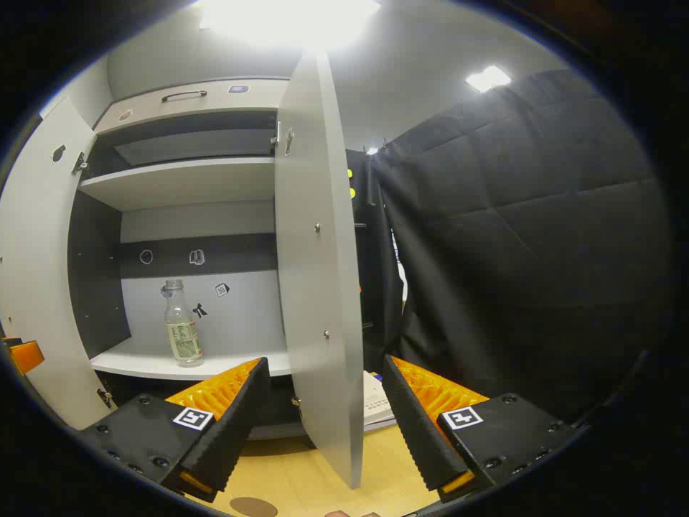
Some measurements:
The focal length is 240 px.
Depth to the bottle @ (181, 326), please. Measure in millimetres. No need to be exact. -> about 352 millimeters
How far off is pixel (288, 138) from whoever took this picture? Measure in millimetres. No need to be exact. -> about 290 millimeters
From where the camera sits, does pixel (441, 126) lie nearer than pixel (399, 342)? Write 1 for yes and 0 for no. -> 1
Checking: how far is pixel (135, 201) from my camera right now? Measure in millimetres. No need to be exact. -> about 417 millimeters
